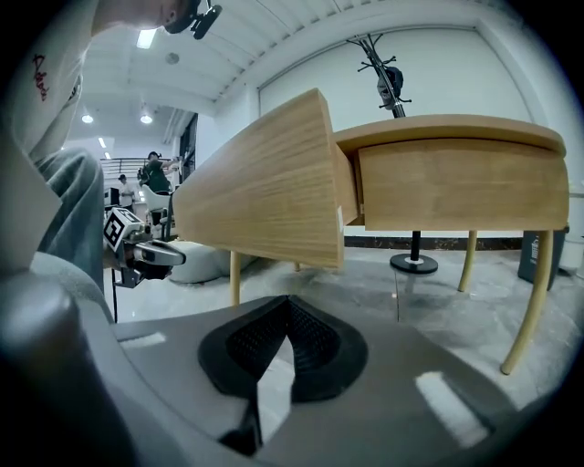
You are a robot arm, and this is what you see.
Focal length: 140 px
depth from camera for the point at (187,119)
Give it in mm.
4243 mm.
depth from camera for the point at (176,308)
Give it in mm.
434 mm.
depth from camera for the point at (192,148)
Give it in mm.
4001 mm.
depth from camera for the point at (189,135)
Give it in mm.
4559 mm.
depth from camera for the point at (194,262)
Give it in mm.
610 mm.
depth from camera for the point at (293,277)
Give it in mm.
699 mm.
